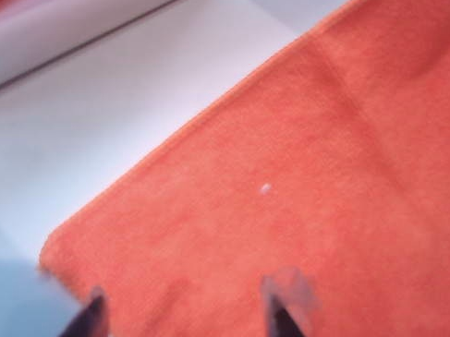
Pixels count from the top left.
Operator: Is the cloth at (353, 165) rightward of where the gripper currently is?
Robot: yep
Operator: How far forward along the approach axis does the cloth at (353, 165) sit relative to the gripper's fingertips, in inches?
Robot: around 5.3in
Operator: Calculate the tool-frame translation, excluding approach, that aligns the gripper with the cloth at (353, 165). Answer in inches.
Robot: 3.1in right, 1.7in down
